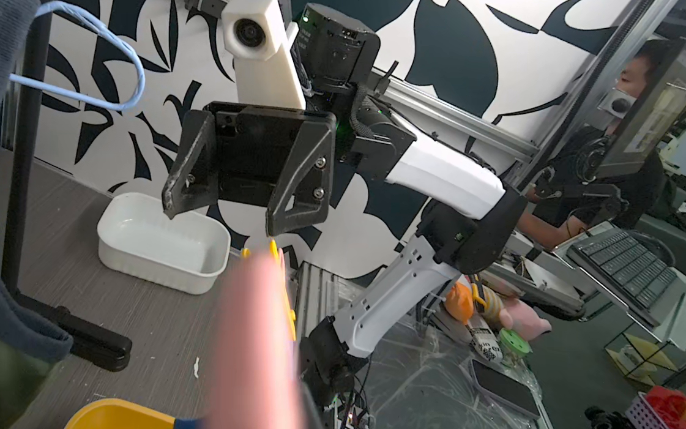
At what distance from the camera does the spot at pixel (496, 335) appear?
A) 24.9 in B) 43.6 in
B
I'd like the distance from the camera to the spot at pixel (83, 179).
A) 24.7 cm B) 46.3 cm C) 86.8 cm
C
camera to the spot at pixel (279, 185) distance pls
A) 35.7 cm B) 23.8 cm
B
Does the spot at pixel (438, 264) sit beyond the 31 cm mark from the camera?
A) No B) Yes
B
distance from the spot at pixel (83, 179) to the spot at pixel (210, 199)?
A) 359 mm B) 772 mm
B
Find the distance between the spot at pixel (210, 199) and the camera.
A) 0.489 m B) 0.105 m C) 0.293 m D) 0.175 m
C
